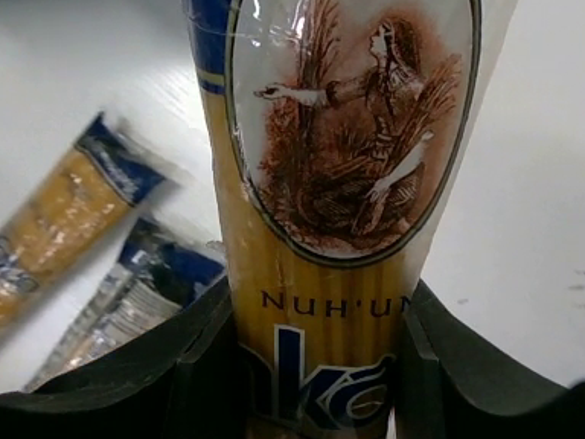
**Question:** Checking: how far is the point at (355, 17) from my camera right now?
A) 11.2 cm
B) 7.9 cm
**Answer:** B) 7.9 cm

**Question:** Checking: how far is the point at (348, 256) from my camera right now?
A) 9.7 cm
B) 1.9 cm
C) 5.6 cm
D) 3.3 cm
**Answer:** A) 9.7 cm

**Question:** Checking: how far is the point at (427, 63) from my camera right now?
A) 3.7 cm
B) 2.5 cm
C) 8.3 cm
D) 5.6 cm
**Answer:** C) 8.3 cm

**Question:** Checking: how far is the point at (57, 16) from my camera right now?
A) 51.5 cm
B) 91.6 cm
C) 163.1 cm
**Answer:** A) 51.5 cm

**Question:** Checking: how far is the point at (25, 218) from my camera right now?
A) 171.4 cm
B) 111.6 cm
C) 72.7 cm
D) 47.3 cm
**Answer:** D) 47.3 cm

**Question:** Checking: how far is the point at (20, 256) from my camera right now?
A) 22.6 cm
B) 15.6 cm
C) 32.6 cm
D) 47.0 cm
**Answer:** D) 47.0 cm

